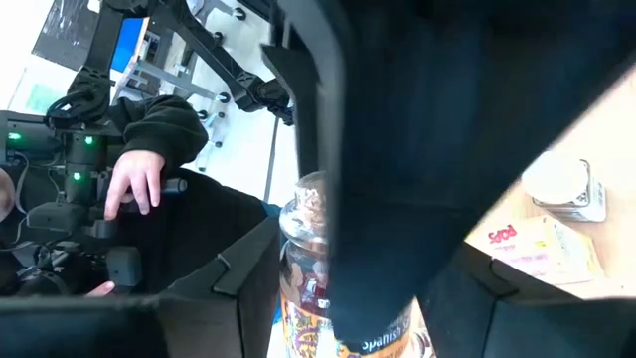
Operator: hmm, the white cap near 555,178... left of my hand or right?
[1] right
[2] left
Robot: [1] right
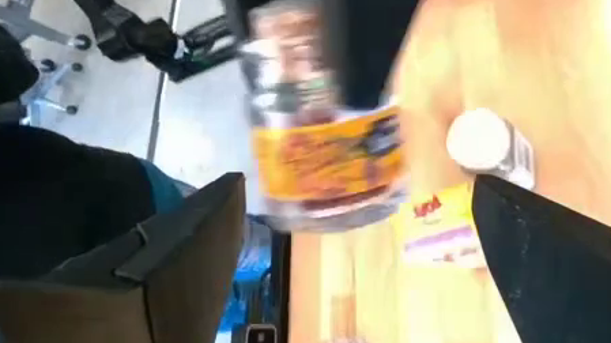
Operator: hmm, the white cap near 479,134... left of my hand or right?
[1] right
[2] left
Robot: [1] right
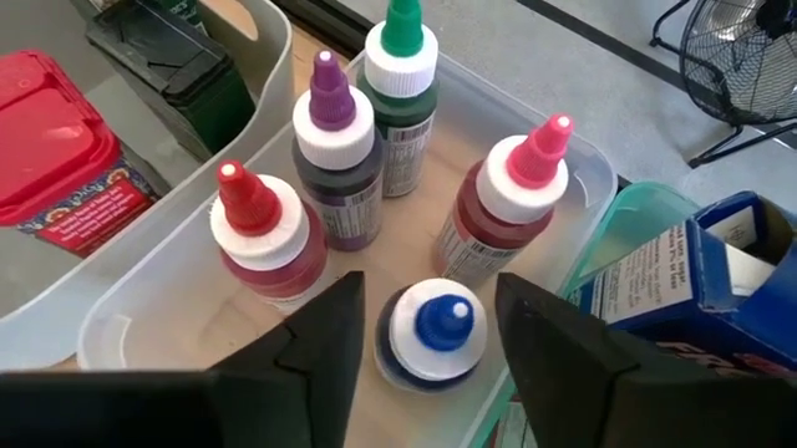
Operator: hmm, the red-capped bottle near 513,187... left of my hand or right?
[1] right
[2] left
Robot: [1] right
